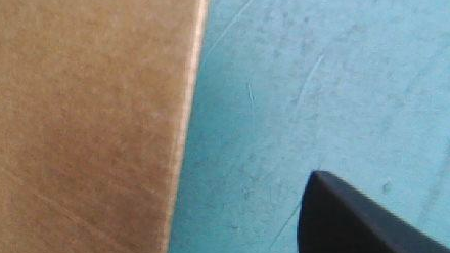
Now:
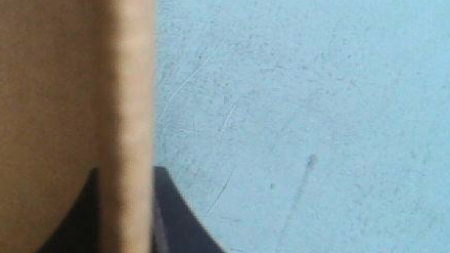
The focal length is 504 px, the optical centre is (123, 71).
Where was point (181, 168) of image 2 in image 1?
[231, 169]
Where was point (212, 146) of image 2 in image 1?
[282, 131]
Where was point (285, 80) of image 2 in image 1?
[414, 1]
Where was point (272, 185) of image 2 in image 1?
[387, 186]
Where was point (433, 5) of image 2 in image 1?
out of view
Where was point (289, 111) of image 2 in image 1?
[421, 57]
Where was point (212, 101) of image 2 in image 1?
[279, 55]
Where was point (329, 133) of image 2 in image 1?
out of view
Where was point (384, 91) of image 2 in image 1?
out of view
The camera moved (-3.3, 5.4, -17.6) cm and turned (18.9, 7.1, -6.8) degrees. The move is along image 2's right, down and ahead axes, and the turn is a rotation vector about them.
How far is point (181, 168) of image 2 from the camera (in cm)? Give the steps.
Same point in image 1: (231, 169)
Lens distortion: small
With the camera's turn undone = (231, 169) rotated by (-18.9, -7.1, 6.8) degrees = (152, 367)
Parallax in y = 367 - 168 = 199 px
Pixels from centre = 367 - 71 = 296 px
Depth = (focal length * move down - pixels from centre * move ahead) / parallax = (504 * 5.4 - 296 * (-17.6)) / 199 = (2721.6 - (-5209.6)) / 199 = 7931.2 / 199 = 39.9 cm
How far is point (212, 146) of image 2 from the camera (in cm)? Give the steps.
Same point in image 1: (282, 131)
Lens distortion: small
With the camera's turn undone = (282, 131) rotated by (-18.9, -7.1, 6.8) degrees = (209, 325)
Parallax in y = 325 - 146 = 179 px
Pixels from centre = 325 - 71 = 254 px
Depth = (focal length * move down - pixels from centre * move ahead) / parallax = (504 * 5.4 - 254 * (-17.6)) / 179 = (2721.6 - (-4470.4)) / 179 = 7192 / 179 = 40.2 cm
